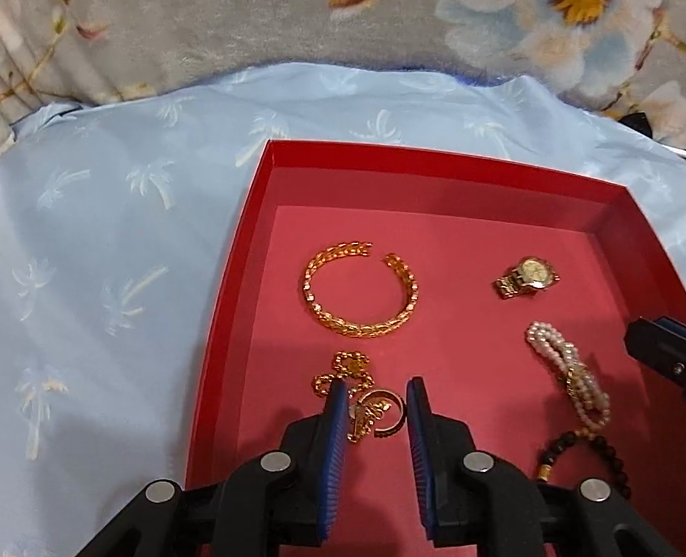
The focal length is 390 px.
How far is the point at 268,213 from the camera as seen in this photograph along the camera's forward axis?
8.49 inches

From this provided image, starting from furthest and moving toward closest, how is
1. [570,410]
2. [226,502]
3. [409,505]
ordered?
[570,410], [409,505], [226,502]

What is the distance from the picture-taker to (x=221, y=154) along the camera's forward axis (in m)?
0.26

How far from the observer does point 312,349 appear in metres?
0.18

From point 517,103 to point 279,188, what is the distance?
23.3 centimetres

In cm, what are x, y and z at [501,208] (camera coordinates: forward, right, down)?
(23.4, 10.3, -4.7)

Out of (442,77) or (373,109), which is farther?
(442,77)

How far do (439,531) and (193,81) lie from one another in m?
0.40

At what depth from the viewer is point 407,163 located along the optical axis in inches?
8.47

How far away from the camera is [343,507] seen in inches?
5.37

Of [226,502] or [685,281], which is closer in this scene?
[226,502]

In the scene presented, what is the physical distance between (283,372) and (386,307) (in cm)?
6.2

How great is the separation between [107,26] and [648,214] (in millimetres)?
519

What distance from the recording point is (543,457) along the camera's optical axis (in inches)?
5.77

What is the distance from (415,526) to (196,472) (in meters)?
0.09

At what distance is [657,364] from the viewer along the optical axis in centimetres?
11.9

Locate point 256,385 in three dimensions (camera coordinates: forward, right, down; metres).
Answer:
(0.168, -0.040, 0.048)

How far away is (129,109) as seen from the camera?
297 millimetres

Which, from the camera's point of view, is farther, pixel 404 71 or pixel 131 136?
pixel 404 71

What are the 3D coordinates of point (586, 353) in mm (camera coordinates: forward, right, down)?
(184, 138, 43)

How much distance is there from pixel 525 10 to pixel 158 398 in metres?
0.40

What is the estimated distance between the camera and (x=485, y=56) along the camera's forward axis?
308 millimetres

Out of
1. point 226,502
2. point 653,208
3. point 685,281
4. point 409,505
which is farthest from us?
point 653,208
